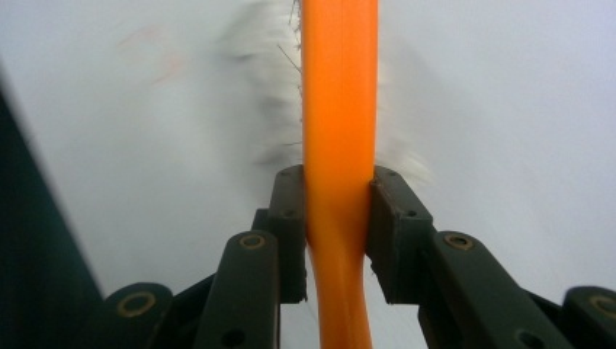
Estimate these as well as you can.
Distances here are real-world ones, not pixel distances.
Input: Can you estimate how far pixel (315, 226) is from pixel (286, 125)? A rough figure will do. Say it as you would aloud.
Output: fourteen centimetres
Input: In this photo, does pixel (491, 15) lie less than 55 centimetres from the point the shot was taken from? Return a boolean.
Output: true
Input: Please determine how far apart pixel (551, 291) and pixel (491, 15) are. A rough figure will do. Say it as you would aloud.
Output: twenty-one centimetres
